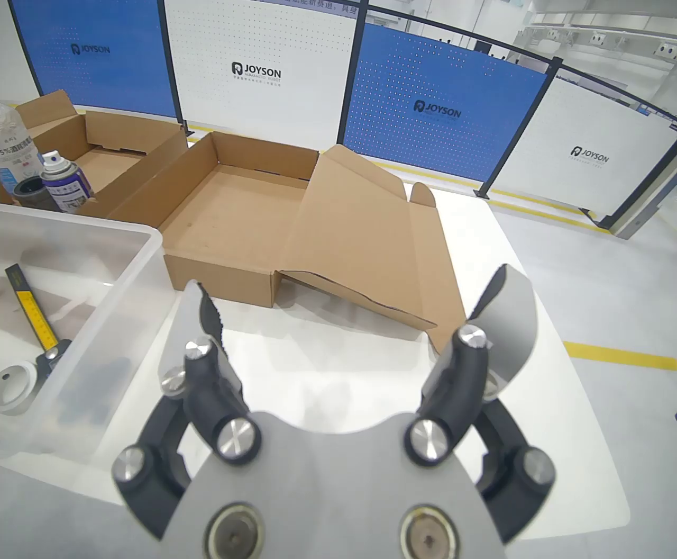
[request] Quick one: depth of the surface at (330, 107)?
[A] 3.90 m [B] 2.13 m
[reply] B
[request] Need to know if the surface at (176, 476) is further from the camera than the surface at (389, 57).
[A] No [B] Yes
[reply] A
[request] depth from camera for the surface at (138, 90)
[A] 3.08 m [B] 1.51 m [C] 2.16 m
[reply] C
[request] Please give distance of the surface at (605, 245) from the surface at (389, 57).
[A] 2.52 m [B] 4.62 m
[reply] A
[request] How much farther from the viewer is the surface at (311, 141) than the surface at (433, 81)?
[A] 0.46 m [B] 0.93 m
[reply] A
